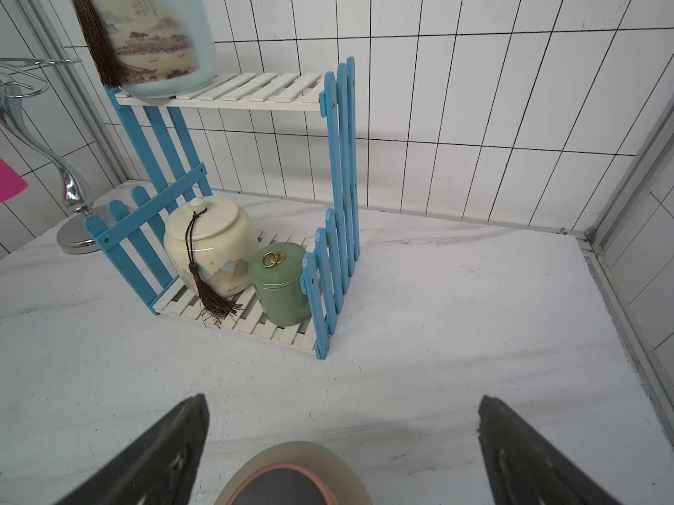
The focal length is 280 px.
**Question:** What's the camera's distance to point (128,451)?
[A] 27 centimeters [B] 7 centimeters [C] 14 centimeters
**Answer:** B

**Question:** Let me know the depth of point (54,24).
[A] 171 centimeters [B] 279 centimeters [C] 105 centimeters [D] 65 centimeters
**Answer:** D

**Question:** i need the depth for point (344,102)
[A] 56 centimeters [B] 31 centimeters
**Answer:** B

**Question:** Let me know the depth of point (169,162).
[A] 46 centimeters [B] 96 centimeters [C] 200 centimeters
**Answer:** A

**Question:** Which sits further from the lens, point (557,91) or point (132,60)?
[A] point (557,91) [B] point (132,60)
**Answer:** A

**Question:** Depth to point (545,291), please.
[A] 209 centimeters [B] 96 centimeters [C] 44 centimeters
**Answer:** C

